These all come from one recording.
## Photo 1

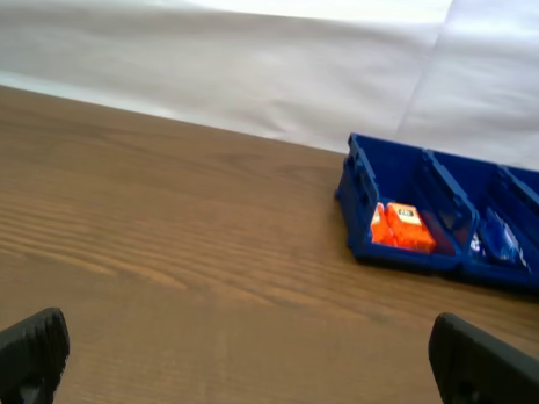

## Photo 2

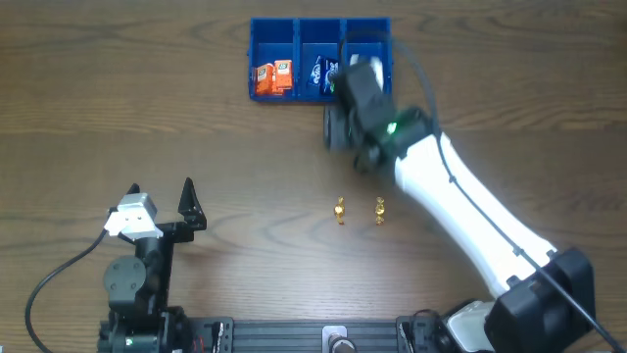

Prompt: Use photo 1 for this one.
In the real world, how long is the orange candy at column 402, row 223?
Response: Roughly 61 millimeters.

